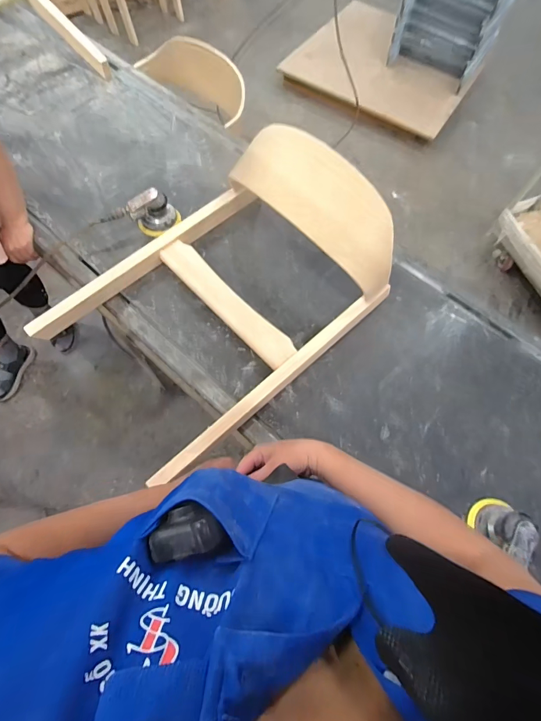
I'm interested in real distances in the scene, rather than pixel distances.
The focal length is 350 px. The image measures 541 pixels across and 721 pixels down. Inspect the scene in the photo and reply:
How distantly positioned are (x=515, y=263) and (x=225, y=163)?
1.540 m

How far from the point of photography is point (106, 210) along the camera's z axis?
103.0 cm

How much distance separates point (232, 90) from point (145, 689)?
5.245 ft

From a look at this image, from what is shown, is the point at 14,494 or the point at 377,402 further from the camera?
the point at 14,494

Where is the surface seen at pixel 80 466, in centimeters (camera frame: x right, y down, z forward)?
(-78.6, 43.7, 146.1)

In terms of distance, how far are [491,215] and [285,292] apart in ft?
6.019

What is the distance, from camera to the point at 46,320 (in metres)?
0.832

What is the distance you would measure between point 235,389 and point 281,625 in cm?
64.0

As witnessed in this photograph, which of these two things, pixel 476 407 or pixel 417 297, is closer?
pixel 476 407

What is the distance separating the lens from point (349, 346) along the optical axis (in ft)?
2.925

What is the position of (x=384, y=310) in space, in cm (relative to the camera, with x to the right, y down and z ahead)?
(30.1, -13.3, 93.1)

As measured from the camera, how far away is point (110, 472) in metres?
1.451

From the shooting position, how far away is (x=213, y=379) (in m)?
0.844

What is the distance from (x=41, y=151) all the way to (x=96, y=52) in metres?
0.442

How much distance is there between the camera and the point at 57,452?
1.490m

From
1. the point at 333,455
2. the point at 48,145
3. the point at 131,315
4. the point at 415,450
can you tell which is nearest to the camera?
the point at 333,455

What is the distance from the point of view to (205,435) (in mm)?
725

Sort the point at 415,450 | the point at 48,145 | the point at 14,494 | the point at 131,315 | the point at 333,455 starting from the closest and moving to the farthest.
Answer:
1. the point at 333,455
2. the point at 415,450
3. the point at 131,315
4. the point at 48,145
5. the point at 14,494

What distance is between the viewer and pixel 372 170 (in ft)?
6.950

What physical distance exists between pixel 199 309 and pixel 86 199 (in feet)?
1.668

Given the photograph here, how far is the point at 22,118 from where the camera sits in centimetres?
113.9

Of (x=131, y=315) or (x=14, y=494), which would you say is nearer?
(x=131, y=315)

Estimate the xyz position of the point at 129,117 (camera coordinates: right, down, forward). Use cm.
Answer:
(-46.8, -80.6, 117.1)
